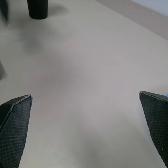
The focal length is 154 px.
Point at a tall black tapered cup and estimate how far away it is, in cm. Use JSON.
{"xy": [37, 6], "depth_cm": 45.9}
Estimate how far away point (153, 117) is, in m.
0.085
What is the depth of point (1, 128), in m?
0.062
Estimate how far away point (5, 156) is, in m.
0.062
